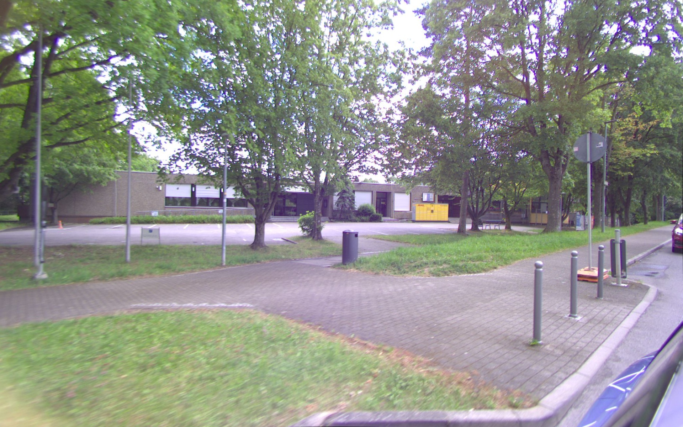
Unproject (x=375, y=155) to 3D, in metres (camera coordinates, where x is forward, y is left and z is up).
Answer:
(20.36, -2.24, 2.99)

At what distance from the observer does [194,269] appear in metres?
10.0

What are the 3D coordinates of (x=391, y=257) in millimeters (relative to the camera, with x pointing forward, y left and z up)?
(9822, -1521, -1289)

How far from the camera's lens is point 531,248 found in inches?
433

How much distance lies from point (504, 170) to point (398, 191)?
51.1ft

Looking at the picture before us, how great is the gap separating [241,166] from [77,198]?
82.1 ft

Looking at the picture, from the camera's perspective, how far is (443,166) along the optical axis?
2058 centimetres

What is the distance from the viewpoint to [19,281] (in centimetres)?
784

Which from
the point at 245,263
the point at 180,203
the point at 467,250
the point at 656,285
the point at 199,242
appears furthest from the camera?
the point at 180,203

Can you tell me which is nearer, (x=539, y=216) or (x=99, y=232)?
(x=99, y=232)

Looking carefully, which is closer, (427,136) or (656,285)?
(656,285)

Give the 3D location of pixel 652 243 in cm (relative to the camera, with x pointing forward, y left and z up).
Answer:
(1468, -1310, -138)

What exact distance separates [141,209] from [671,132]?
42326mm

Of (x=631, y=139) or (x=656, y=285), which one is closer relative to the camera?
(x=656, y=285)

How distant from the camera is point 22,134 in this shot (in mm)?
10383

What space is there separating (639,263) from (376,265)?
301 inches

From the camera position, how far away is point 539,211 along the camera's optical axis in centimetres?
4612

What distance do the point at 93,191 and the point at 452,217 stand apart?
120 ft

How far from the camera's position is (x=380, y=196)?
4187cm

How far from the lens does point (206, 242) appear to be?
18360mm

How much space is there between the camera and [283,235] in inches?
924

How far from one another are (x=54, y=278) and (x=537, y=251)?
1294 cm

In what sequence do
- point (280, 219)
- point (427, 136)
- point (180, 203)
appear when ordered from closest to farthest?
point (427, 136), point (280, 219), point (180, 203)
